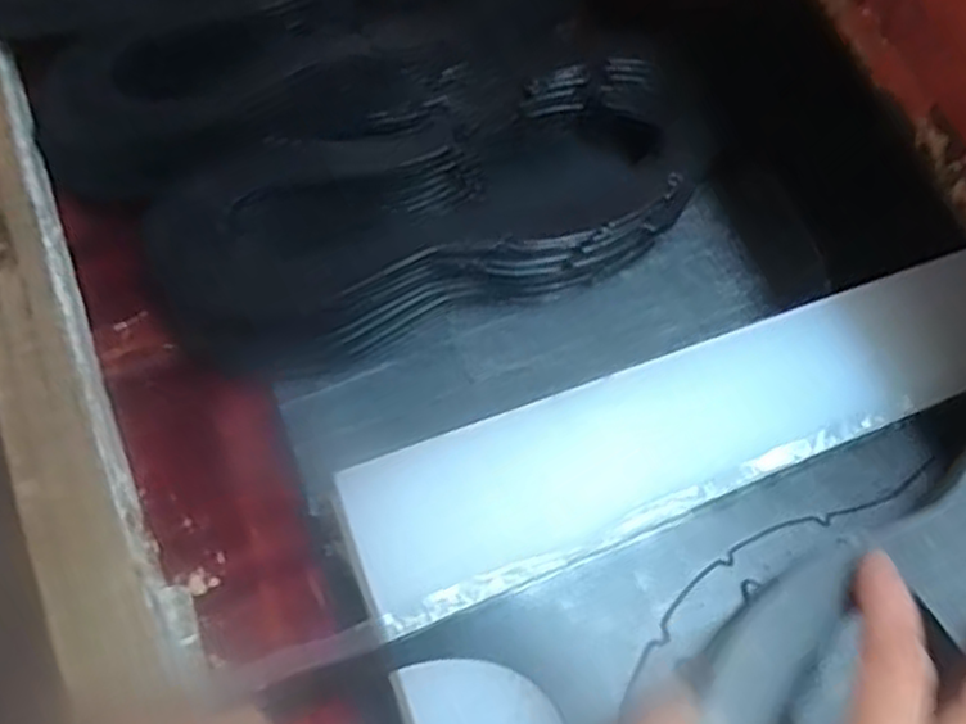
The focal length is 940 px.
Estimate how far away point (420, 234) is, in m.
0.37
